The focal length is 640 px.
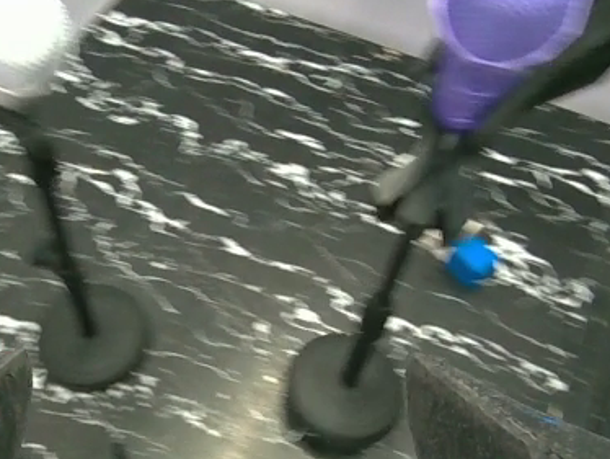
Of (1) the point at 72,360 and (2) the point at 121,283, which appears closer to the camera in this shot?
(1) the point at 72,360

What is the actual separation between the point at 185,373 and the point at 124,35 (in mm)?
505

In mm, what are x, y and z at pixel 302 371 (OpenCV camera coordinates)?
(-3, 135, 603)

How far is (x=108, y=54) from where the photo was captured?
85.4 centimetres

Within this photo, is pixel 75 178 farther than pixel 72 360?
Yes

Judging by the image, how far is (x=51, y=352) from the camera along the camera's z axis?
0.589 m

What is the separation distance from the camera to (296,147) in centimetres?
79.2

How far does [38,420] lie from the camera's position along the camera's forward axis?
56.2 cm

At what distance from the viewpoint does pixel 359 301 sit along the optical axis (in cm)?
67.7

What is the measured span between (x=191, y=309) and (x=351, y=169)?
0.866 ft

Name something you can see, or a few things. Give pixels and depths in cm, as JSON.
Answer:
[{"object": "white microphone", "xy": [8, 38], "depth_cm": 26.3}, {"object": "purple microphone", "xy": [506, 8], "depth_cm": 23.1}]

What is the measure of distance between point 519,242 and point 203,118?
0.400 metres

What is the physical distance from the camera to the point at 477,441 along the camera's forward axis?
0.364 feet

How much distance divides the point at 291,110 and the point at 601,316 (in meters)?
0.424

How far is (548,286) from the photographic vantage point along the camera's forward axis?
0.714m

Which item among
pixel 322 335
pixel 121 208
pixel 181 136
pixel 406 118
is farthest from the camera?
pixel 406 118

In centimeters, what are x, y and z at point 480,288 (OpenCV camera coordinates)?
(18.4, 6.4, 70.3)

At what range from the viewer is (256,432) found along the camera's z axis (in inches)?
22.96
